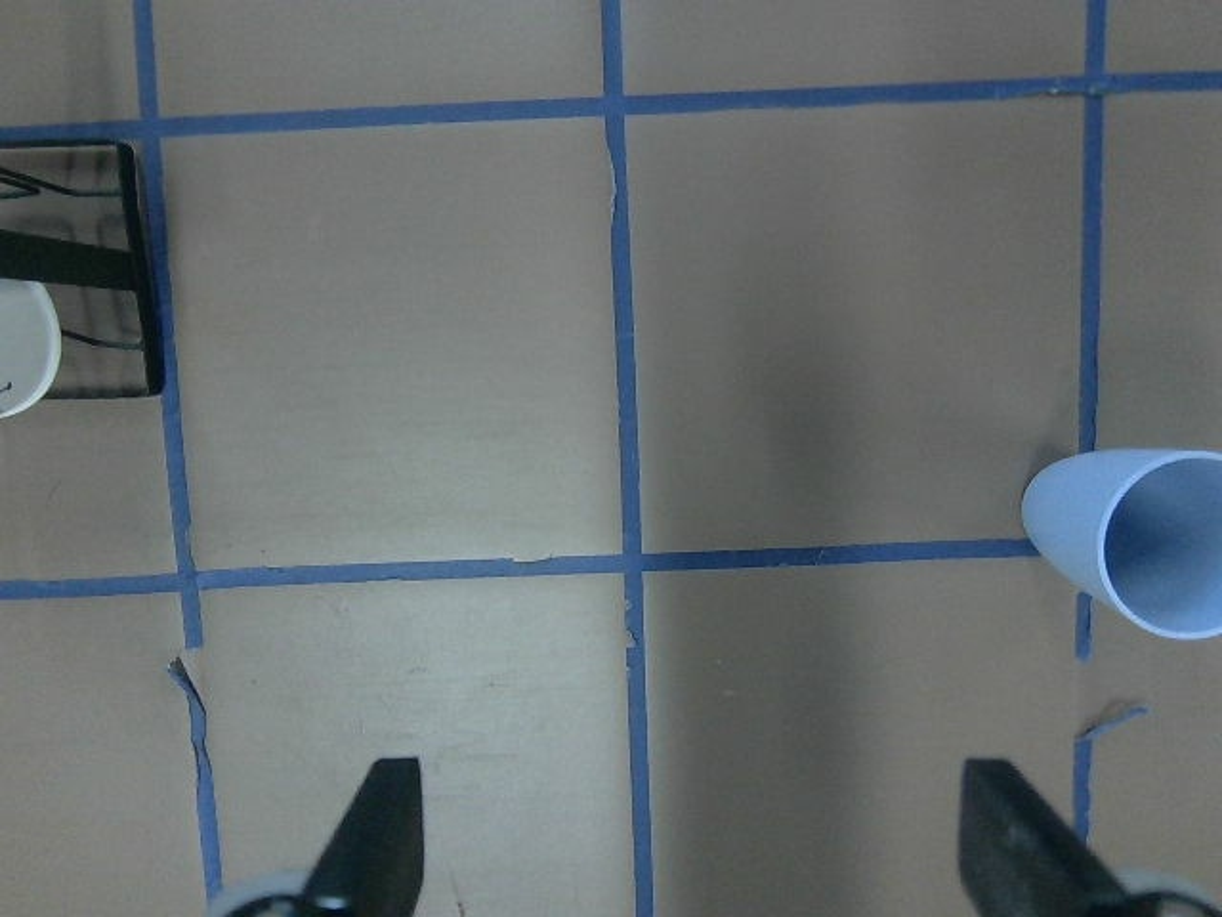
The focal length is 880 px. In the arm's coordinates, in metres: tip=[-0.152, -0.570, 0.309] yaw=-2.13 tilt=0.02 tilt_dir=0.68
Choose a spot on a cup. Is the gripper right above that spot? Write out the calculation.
Cup: pixel (1127, 558)
Going straight down, the gripper lands at: (652, 512)
Error right in the picture ≈ 0.243 m
Error up in the picture ≈ -0.023 m
Picture right, in the arm's axes = (cos(yaw), sin(yaw)) = (cos(-2.13), sin(-2.13)) = (-0.531, -0.848)
Picture up, in the arm's axes = (-sin(yaw), cos(yaw)) = (0.848, -0.531)
Move = error right × picture right + error up × picture up = 0.243 × (-0.531, -0.848) + (-0.023) × (0.848, -0.531) = (-0.149, -0.194) m
New position = tip + move = (-0.152, -0.570) + (-0.149, -0.194) = (-0.301, -0.764) m
Distance to move = √((-0.149)² + (-0.194)²) = 0.245 m
Lined up (within 0.02 m)? 0.245 ≥ 0.02, so no
